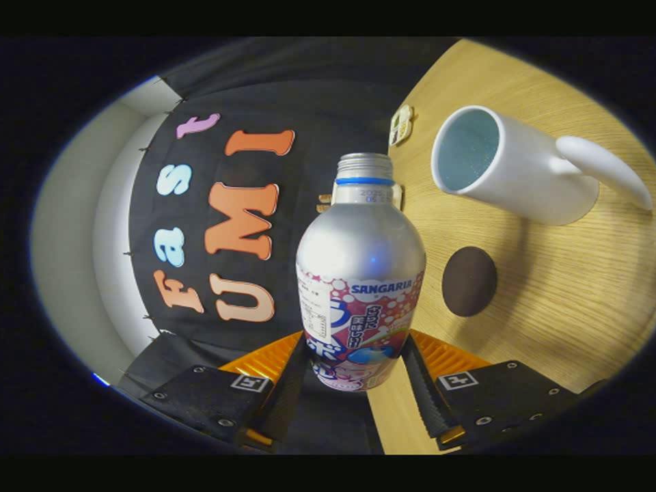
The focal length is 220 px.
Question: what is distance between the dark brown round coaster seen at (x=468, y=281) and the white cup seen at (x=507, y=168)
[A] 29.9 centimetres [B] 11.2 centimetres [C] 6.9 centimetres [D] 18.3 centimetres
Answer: [D]

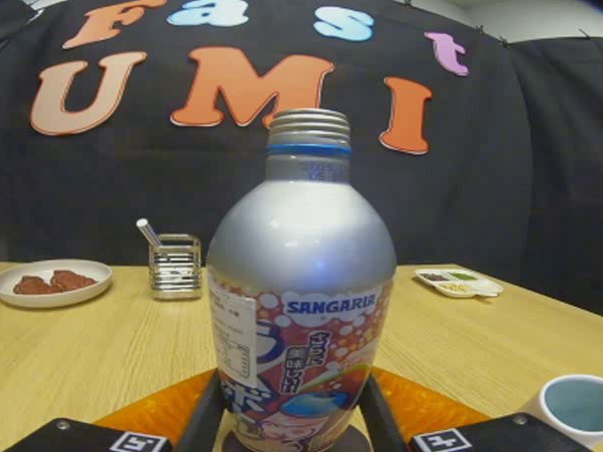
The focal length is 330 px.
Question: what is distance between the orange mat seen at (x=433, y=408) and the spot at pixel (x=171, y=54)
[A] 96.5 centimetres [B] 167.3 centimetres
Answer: [A]

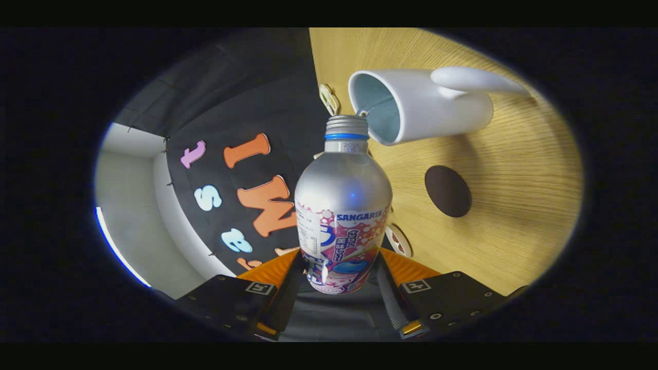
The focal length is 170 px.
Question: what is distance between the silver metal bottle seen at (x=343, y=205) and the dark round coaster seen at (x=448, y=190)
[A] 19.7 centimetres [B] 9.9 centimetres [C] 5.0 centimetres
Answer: [A]

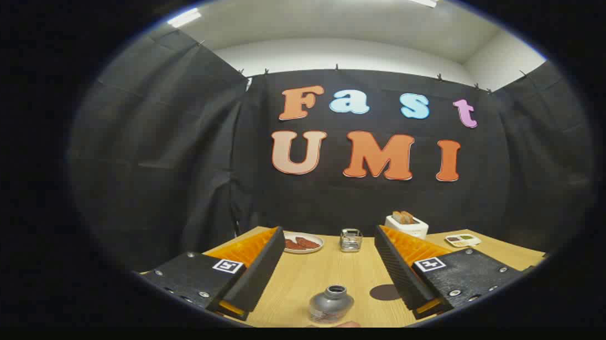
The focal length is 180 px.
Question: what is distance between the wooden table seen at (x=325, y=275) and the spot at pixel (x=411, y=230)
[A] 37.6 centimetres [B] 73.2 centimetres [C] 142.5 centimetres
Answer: [A]

